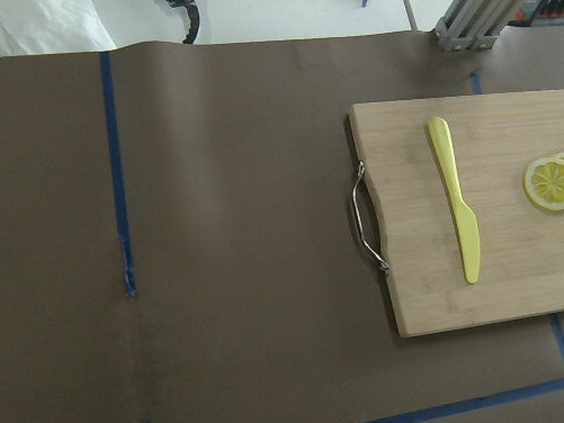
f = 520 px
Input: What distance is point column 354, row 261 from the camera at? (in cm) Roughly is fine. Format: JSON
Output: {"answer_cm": 50}
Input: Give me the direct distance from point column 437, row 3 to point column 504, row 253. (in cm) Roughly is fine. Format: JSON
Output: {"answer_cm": 36}
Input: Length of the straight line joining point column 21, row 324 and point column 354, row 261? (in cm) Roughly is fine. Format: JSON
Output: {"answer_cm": 30}
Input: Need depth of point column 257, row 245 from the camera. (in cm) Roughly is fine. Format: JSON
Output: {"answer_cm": 50}
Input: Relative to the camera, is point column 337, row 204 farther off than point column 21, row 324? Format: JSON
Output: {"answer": true}
